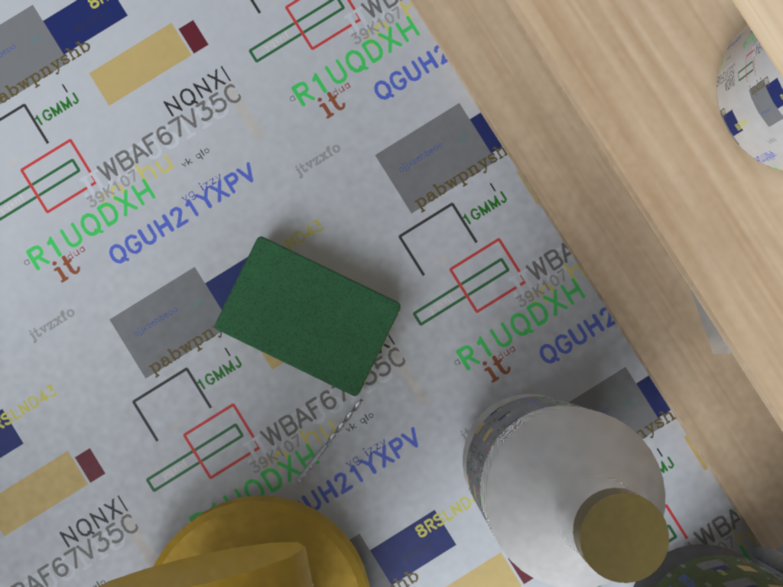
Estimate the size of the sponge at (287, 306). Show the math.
True span: about 8.7 cm
Edge pixels: (236, 281), (379, 350)
Span in the image = sqrt((379 - 236)^2 + (350 - 281)^2) = 159 px
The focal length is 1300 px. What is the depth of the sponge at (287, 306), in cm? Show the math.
Depth = focal length * true span / span in the image = 1300 * 8.7 / 159 = 71.1 cm
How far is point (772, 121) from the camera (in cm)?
46.6
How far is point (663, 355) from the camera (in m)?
0.729
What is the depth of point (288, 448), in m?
0.737
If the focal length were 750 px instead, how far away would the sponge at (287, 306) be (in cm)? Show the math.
Depth = focal length * true span / span in the image = 750 * 8.7 / 159 = 41.0 cm
